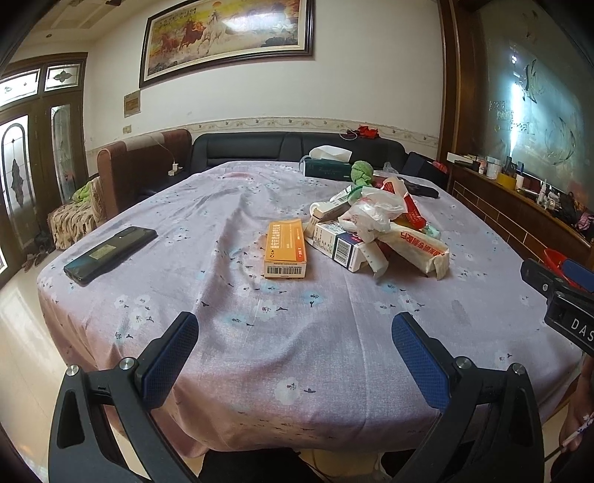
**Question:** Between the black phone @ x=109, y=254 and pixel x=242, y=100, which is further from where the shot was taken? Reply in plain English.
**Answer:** Pixel x=242, y=100 sits farther back.

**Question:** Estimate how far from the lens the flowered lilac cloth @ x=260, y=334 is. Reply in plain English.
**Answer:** The depth is 7.1 inches.

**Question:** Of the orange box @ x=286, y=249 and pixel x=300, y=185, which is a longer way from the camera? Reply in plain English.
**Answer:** Looks like pixel x=300, y=185.

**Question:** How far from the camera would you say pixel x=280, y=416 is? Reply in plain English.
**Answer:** Roughly 4.9 inches.

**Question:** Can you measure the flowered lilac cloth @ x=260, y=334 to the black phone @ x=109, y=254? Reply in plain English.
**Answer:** Straight line: 10.0 inches.

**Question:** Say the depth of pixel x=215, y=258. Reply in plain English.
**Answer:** That's 9.9 inches.

